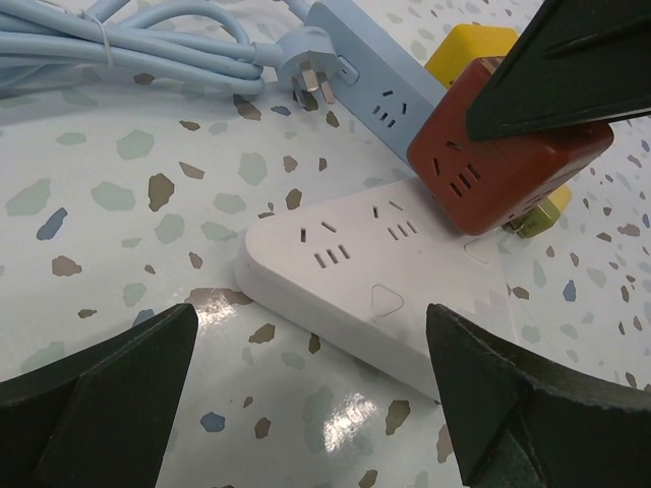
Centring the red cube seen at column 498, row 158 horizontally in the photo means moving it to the left.
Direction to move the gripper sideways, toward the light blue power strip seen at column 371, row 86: right.
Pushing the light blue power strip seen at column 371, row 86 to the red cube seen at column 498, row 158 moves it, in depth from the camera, closer
